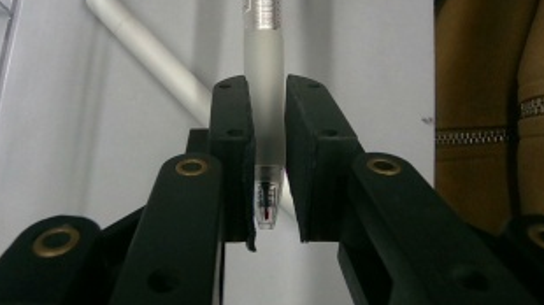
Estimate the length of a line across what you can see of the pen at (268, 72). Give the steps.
Physical size ≈ 1.0 cm
Opposite edges: (244, 72), (283, 72)
Size in the image = 283 - 244 = 39 px
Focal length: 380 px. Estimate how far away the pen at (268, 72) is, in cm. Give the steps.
Distance = focal length * physical size / size in the image = 380 * 1.0 / 39 = 9.7 cm
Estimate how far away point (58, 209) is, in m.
0.163
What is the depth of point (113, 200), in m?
0.165
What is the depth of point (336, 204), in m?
0.082
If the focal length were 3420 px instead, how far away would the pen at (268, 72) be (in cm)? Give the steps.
Distance = focal length * physical size / size in the image = 3420 * 1.0 / 39 = 87.7 cm
